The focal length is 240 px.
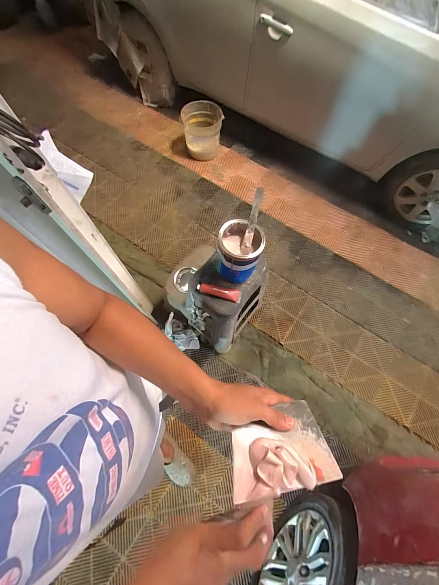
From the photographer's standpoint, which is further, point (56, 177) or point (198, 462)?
point (198, 462)

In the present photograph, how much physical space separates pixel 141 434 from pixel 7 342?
0.901 ft

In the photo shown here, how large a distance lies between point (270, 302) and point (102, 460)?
4.546 feet

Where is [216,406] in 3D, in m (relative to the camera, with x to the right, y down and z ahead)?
(-0.004, 0.154, 0.329)

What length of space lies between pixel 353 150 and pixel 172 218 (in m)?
1.388

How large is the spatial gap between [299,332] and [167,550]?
53.74 inches

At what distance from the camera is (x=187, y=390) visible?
1.141ft

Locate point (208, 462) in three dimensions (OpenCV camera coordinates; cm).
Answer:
(-5.5, 86.9, 123.6)

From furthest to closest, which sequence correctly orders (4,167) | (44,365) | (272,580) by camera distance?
1. (272,580)
2. (4,167)
3. (44,365)

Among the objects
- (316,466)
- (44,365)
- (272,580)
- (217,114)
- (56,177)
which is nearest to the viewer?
(44,365)

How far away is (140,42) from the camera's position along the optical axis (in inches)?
68.48

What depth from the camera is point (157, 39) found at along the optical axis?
64.90 inches

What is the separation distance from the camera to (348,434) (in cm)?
128.6

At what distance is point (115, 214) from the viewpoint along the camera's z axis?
1.761 metres

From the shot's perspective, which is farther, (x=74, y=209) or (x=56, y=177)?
(x=74, y=209)

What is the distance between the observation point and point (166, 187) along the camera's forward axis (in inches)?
73.51

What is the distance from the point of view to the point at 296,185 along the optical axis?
1930mm

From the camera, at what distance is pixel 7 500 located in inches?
7.74

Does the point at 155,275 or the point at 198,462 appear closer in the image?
the point at 198,462

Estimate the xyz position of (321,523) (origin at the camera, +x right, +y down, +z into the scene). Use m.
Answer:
(0.405, 0.916, 0.960)

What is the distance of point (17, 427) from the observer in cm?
19.8

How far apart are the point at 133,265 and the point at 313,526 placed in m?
1.633

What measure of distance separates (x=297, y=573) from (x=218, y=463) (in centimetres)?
47.9
